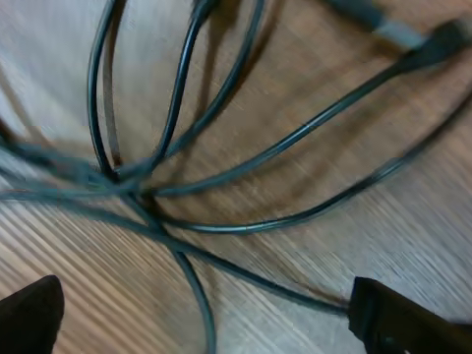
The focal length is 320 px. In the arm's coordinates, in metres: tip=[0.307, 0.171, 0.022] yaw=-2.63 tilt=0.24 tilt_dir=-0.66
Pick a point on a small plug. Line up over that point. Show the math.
Small plug: at (455, 34)
Spot straight below the gripper: (219, 244)
Offset right in the image ≈ 0.074 m
Offset up in the image ≈ 0.077 m
Image right, in the arm's axes = (cos(yaw), sin(yaw)) = (cos(-2.63), sin(-2.63)) = (-0.872, -0.490)
Image up, in the arm's axes = (-sin(yaw), cos(yaw)) = (0.490, -0.872)
Move = offset right × image right + offset up × image up = 0.074 × (-0.872, -0.490) + 0.077 × (0.490, -0.872) = (-0.027, -0.103) m
Goal = tip + move = (0.307, 0.171) + (-0.027, -0.103) = (0.280, 0.068) m
Length of the move = √((-0.027)² + (-0.103)²) = 0.106 m
Lined up before moving (within 0.02 m)? 0.106 ≥ 0.02, so no
